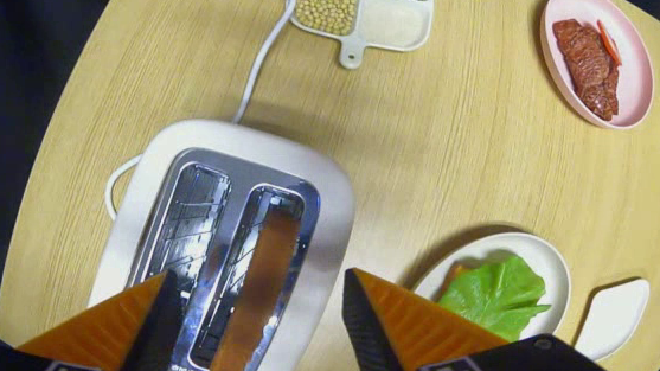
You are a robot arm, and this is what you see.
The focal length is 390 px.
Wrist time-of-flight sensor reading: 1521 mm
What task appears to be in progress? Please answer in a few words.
Preparing food with a toaster
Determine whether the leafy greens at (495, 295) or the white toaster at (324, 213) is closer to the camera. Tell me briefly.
The white toaster is nearer.
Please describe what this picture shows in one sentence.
The picture shows a gripper with orange fingers above a light wooden table that holds a white two-slot toaster, a plate of leafy greens, a pink dish with a reddish-brown meat-like item, and a divided white dish.
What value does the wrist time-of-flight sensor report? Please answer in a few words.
1521 mm
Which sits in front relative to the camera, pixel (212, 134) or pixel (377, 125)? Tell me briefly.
That's pixel (212, 134).
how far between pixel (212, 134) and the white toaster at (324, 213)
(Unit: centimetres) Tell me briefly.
Around 7.9 cm, point to point.
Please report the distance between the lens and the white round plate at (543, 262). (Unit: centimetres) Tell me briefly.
It's roughly 36.9 cm from the lens.
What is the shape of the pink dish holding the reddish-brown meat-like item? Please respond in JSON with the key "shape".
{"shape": "oval"}
